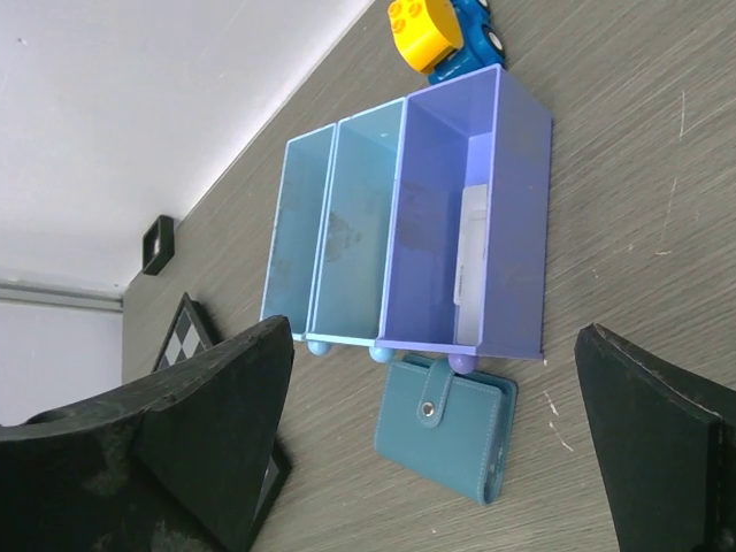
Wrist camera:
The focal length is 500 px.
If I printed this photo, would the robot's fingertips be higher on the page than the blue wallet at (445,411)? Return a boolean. true
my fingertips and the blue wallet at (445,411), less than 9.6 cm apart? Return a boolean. false
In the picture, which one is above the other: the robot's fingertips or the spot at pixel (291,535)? the robot's fingertips
